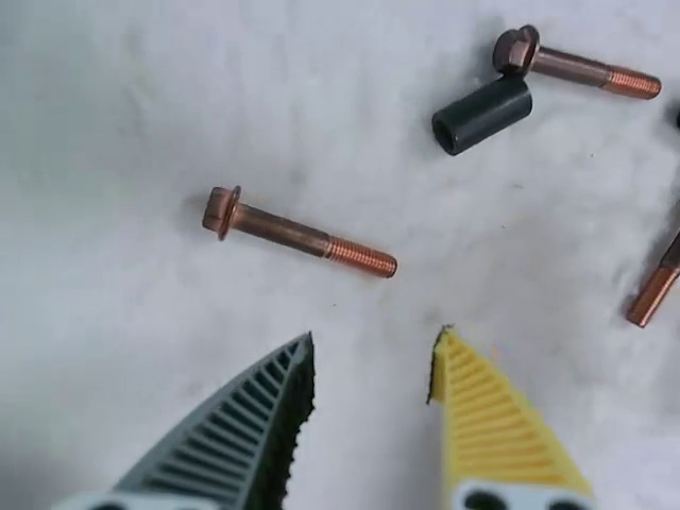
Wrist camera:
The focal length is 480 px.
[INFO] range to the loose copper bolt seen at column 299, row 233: 18 cm
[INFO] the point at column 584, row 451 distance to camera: 22 cm
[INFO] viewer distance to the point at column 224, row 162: 18 cm
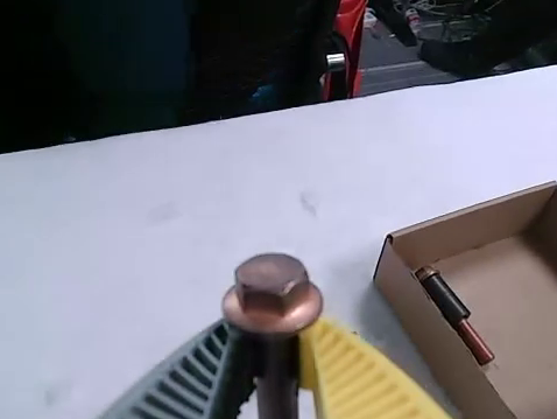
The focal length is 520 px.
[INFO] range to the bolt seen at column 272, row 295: 11 cm
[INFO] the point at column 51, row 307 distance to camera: 36 cm
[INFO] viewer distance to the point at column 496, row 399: 28 cm
